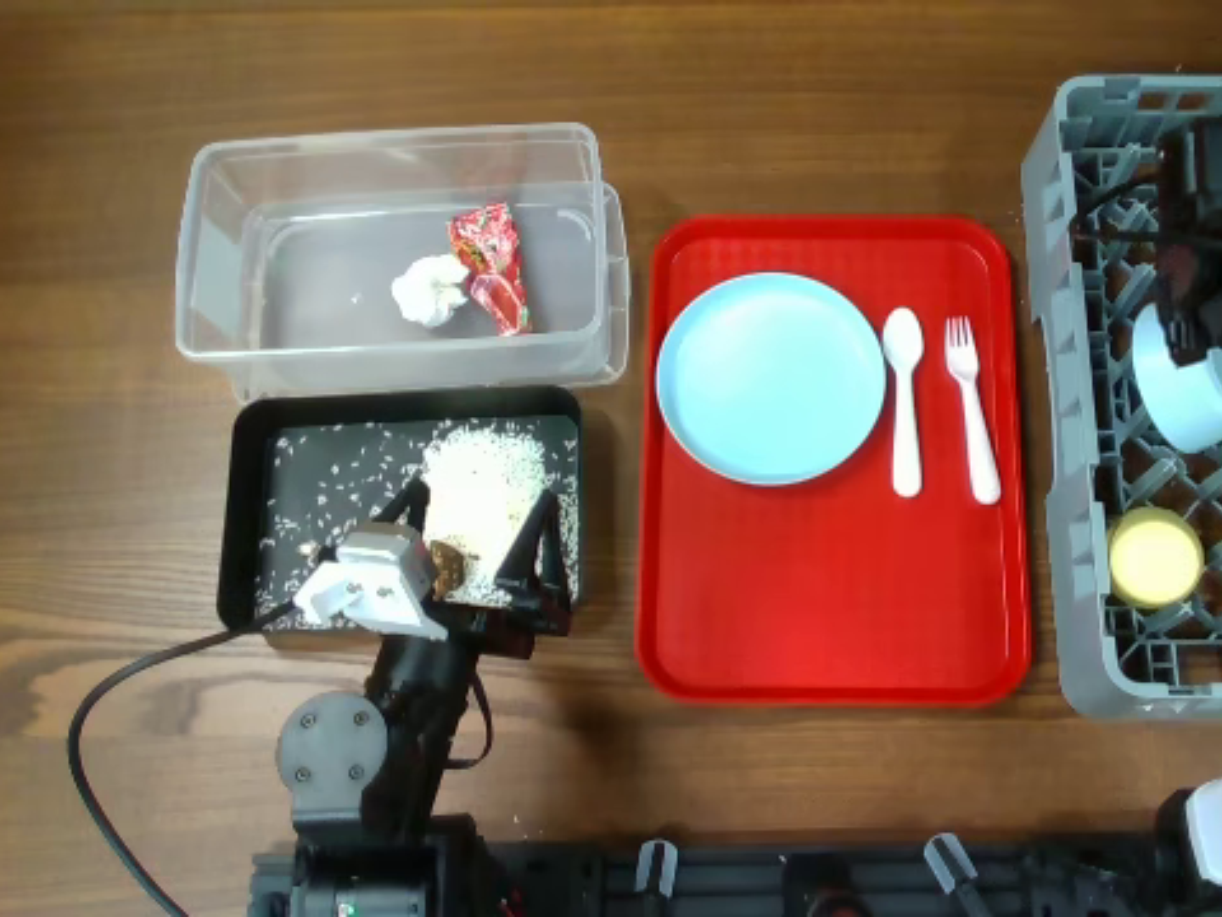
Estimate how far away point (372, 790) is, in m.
0.59
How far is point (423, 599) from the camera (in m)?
0.69
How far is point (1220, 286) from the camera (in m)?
0.62
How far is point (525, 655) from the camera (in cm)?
71.1
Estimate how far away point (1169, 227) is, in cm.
70.0
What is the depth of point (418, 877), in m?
0.63
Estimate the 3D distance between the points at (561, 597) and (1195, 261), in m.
0.41
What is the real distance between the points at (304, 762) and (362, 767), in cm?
3.0
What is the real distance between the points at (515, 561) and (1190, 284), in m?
0.41
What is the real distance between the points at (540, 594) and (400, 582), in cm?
8.6
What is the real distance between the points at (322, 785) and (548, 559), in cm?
19.7
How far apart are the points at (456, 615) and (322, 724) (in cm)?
10.9
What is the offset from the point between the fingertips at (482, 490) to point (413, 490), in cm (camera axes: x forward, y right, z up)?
0.9, -4.7, 0.0
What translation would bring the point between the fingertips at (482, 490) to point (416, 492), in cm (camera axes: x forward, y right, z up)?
1.2, -4.6, -0.2
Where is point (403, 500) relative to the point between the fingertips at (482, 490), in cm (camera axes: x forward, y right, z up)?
-0.1, -5.0, -0.6
